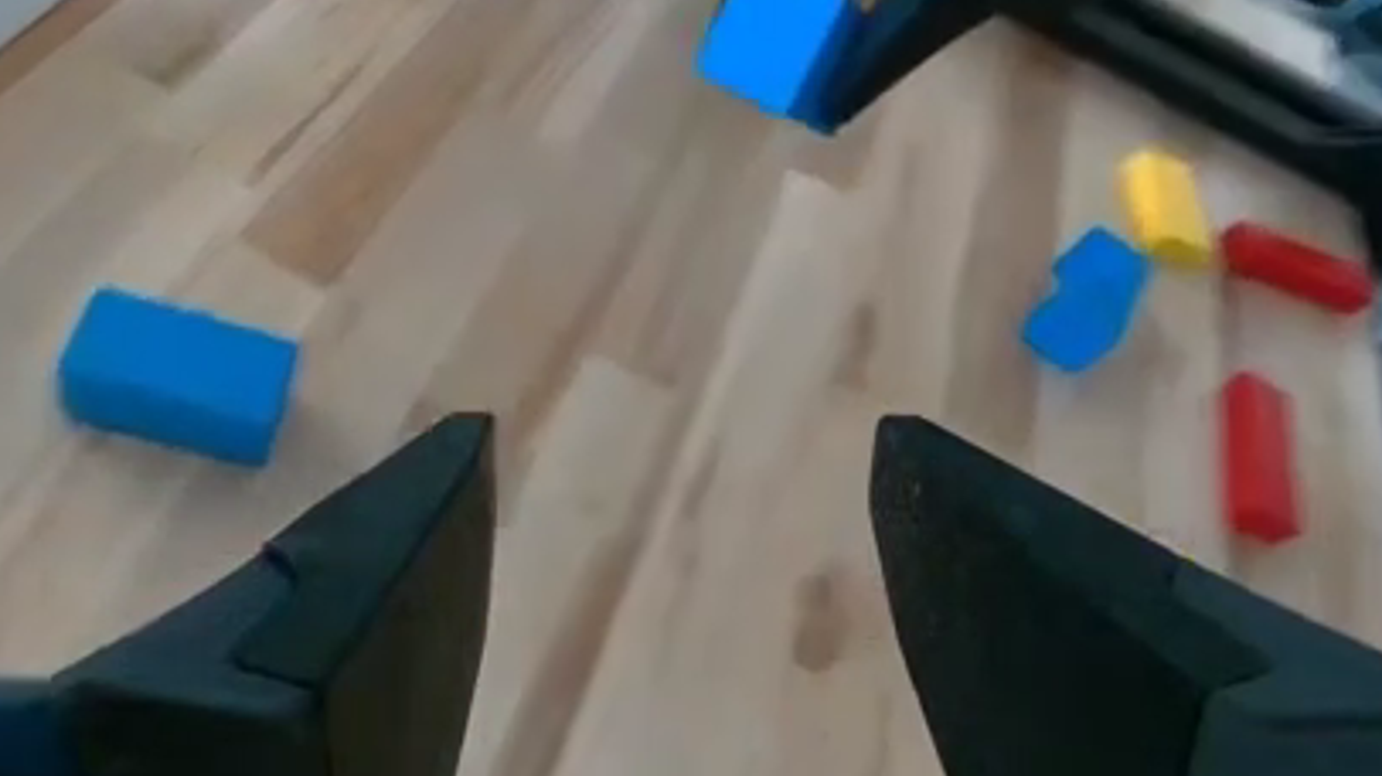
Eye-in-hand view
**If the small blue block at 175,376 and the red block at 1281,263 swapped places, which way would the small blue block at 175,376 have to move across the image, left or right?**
right

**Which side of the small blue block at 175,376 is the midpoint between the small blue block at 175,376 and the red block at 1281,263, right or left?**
right

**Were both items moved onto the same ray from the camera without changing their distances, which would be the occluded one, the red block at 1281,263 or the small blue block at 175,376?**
the red block

